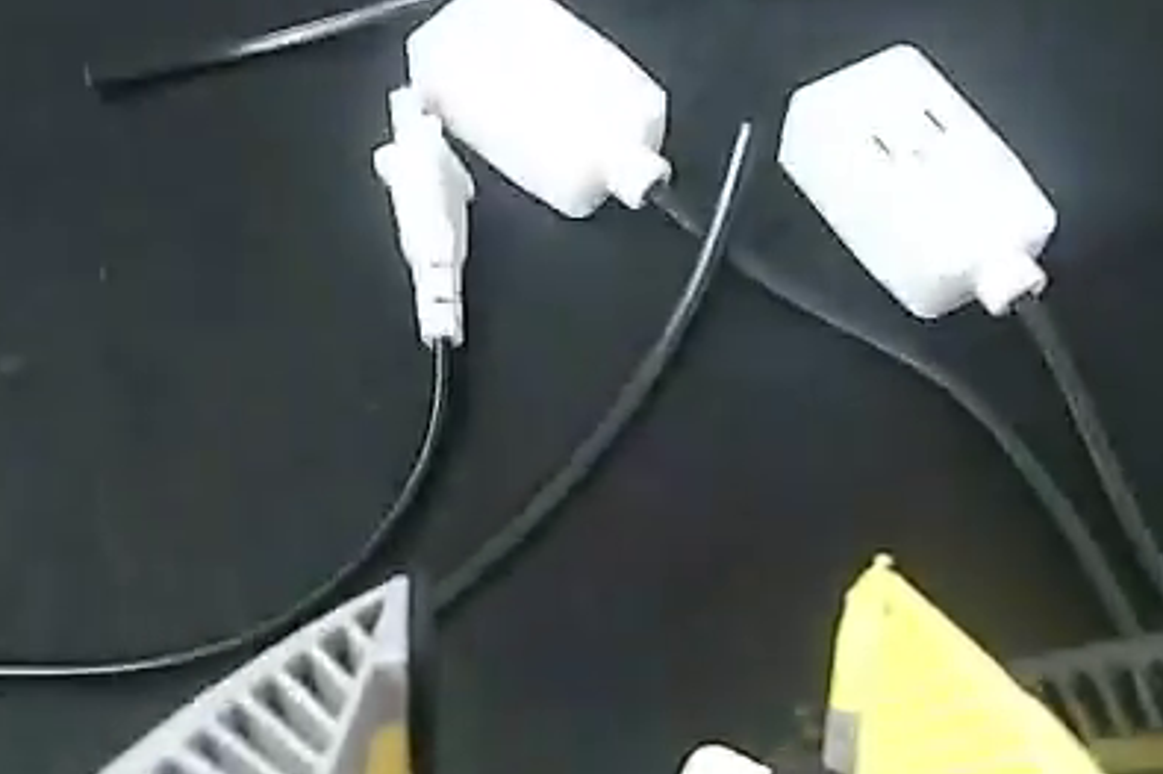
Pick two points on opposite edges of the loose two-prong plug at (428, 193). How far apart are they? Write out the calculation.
Physical size ~ 5.1 cm
Edges: (400, 87), (465, 328)
Size in the image = sqrt((465 - 400)**2 + (328 - 87)**2) = 250 px
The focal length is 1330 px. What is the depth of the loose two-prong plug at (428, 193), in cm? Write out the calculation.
Distance = focal length * physical size / size in the image = 1330 * 5.1 / 250 = 27.1 cm
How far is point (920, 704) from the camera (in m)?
0.100
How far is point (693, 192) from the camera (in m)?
0.270
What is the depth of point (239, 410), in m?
0.253
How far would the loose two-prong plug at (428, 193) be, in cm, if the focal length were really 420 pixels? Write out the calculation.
Distance = focal length * physical size / size in the image = 420 * 5.1 / 250 = 8.6 cm
